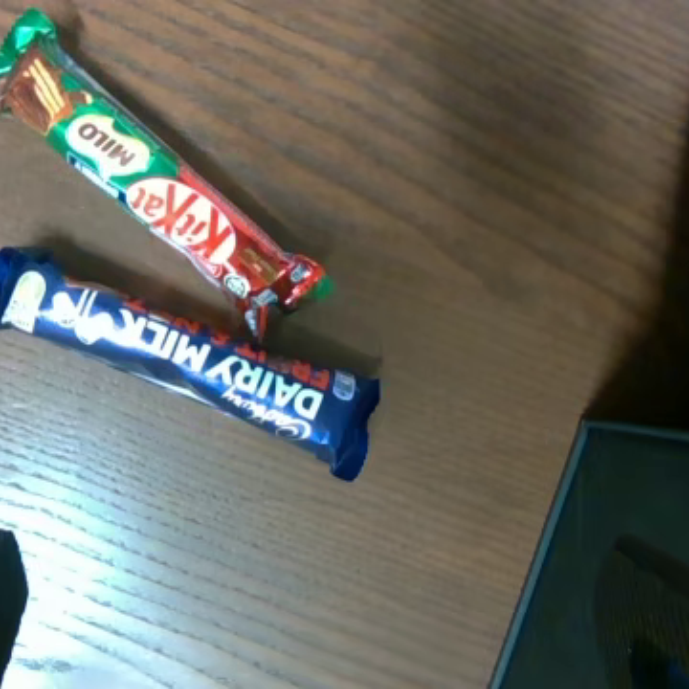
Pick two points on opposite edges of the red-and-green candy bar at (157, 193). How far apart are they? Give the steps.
Physical size ≈ 13.1 cm
Edge pixels: (0, 50), (285, 309)
Size in pixels = √((285 − 0)² + (309 − 50)²) = 385 px
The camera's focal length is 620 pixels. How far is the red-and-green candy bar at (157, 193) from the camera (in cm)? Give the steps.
Distance = focal length × physical size / size in pixels = 620 × 13.1 / 385 = 21.1 cm
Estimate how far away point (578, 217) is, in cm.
24.8
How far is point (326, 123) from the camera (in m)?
0.238
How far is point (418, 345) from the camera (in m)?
0.240
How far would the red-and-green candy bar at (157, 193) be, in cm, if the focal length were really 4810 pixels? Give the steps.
Distance = focal length × physical size / size in pixels = 4810 × 13.1 / 385 = 163.7 cm
